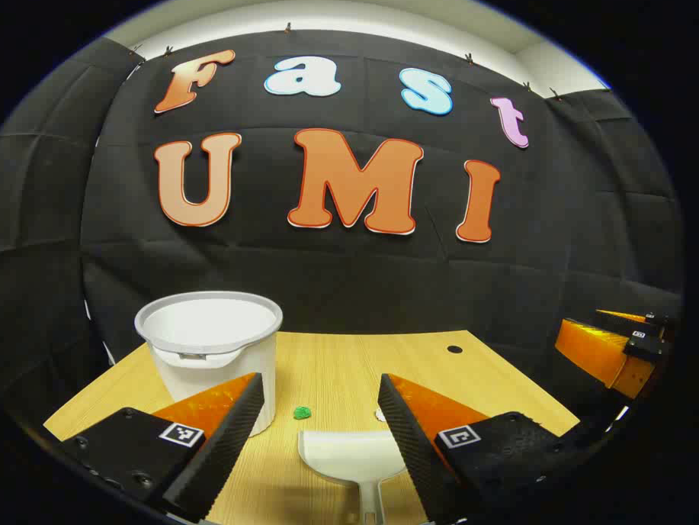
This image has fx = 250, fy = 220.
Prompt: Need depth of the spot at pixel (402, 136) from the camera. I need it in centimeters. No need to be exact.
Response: about 62 centimeters

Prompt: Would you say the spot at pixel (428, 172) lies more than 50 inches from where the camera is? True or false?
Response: false

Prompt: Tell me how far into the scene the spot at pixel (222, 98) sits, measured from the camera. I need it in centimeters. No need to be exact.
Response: about 51 centimeters

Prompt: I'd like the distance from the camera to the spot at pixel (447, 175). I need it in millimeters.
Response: about 674 millimeters

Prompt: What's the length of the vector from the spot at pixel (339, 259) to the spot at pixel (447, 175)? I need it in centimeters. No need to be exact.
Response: about 45 centimeters

